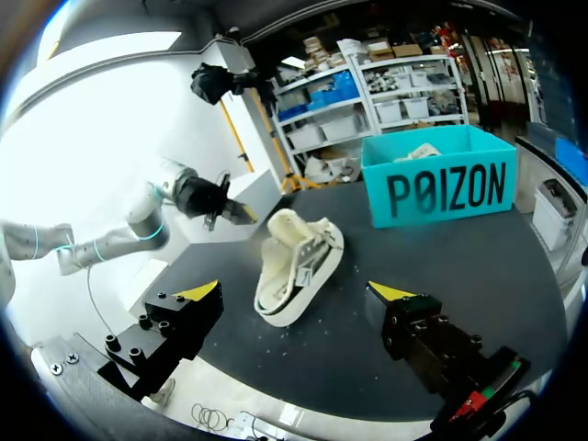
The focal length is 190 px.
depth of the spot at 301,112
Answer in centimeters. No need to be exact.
218 cm

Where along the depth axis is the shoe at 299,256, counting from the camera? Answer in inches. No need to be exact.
13 in

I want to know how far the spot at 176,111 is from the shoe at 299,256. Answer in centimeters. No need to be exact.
197 cm

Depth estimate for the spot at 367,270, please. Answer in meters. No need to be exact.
0.35 m

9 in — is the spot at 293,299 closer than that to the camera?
no

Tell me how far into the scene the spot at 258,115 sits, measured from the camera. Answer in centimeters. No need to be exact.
226 cm

